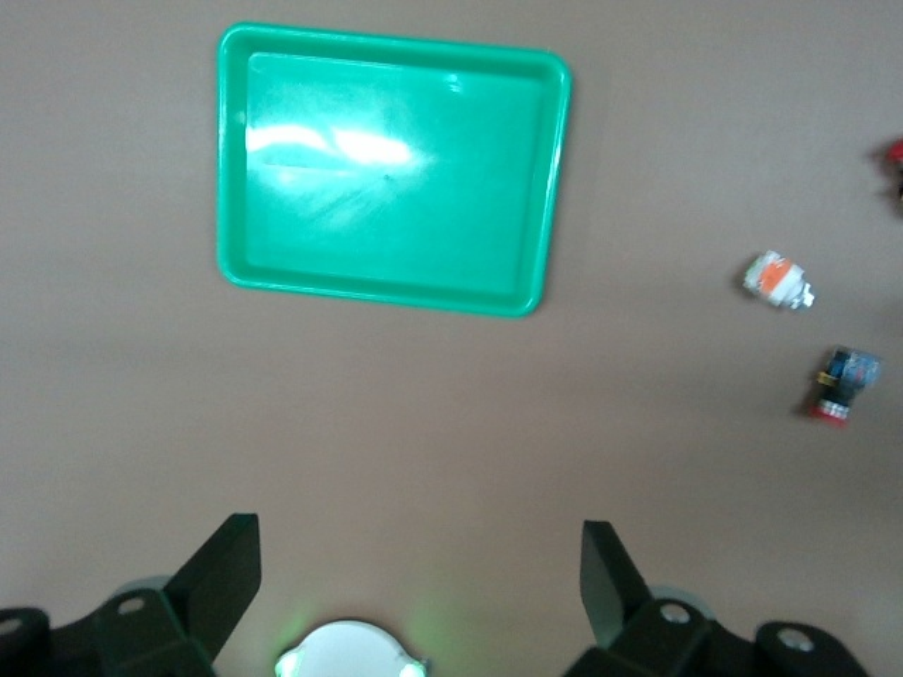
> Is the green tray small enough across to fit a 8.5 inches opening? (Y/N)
N.
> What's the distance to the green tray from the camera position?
~21.9 inches.
